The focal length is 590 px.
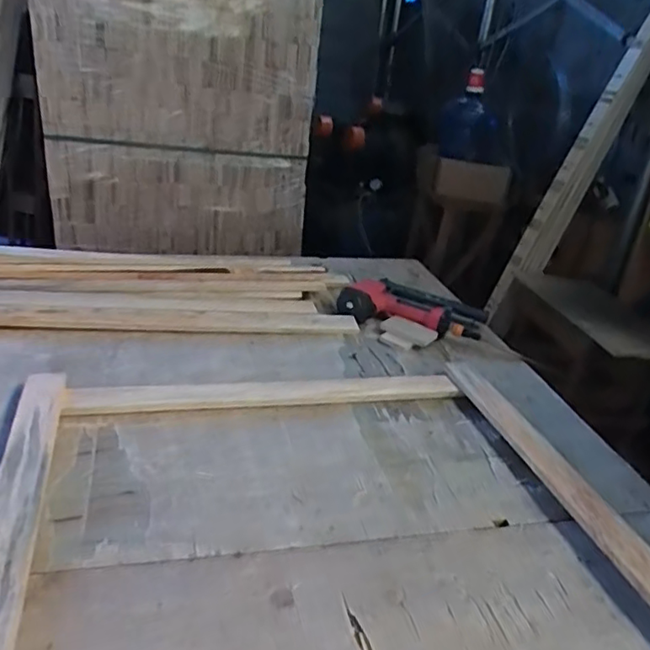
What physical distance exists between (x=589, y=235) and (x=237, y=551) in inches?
75.72

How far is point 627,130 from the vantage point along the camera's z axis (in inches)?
81.34

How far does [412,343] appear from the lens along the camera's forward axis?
1.309 m

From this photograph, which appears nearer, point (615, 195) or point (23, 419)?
point (23, 419)

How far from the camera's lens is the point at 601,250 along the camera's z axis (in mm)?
2205

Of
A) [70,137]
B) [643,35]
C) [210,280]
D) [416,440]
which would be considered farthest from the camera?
[643,35]

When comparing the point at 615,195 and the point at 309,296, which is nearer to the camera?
the point at 309,296

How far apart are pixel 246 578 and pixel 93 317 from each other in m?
0.653

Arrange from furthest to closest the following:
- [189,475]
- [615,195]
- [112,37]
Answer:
[615,195] > [112,37] > [189,475]

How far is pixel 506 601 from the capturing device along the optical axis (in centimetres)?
74.0

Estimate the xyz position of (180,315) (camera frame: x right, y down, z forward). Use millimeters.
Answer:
(-299, -20, 1228)

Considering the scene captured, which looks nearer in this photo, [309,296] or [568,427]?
[568,427]

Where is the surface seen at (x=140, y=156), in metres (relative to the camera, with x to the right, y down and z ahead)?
(-0.593, -0.542, 1.902)

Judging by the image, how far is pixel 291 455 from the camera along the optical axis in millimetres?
929

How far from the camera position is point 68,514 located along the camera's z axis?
0.764 m

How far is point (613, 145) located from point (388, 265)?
40.21 inches

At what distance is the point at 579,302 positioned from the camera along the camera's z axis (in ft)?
6.099

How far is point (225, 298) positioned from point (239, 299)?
0.105 feet

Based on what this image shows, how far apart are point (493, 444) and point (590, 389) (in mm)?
812

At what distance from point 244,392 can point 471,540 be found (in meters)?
0.450

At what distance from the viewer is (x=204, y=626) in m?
0.654

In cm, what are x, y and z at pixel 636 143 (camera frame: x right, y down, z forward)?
(109.0, -63.4, 207.0)

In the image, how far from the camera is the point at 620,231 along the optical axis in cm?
216.3
